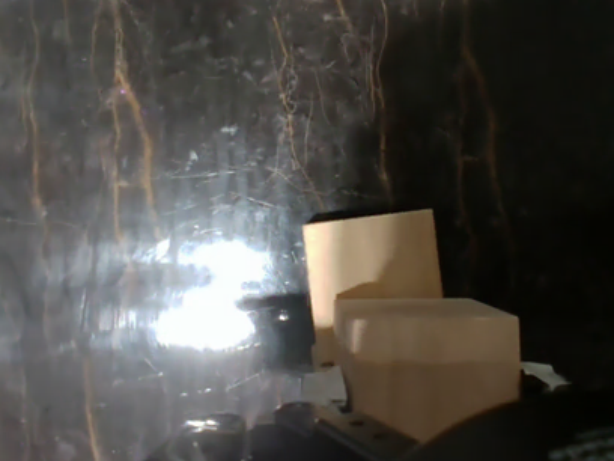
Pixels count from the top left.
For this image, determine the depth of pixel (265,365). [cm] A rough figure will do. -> 29
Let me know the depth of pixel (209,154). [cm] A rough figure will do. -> 29
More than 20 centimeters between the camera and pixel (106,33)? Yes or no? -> yes
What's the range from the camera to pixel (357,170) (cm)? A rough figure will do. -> 29
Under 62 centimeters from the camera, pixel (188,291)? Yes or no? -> yes
